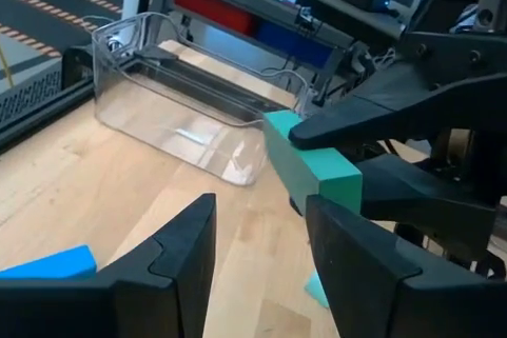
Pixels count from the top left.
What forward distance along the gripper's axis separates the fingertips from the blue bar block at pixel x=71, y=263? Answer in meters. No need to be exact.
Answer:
Approx. 0.13 m.
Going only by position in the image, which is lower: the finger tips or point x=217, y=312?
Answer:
Point x=217, y=312.
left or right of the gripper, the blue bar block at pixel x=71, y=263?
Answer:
Left.
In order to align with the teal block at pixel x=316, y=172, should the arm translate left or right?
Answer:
Right.
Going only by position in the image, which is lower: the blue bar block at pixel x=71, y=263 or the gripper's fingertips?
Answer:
The blue bar block at pixel x=71, y=263.
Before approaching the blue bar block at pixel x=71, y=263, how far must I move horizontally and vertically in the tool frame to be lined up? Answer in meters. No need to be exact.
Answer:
Left: 0.14 m, down: 0.12 m.
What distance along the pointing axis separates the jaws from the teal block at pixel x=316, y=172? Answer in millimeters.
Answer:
Approx. 5 mm.
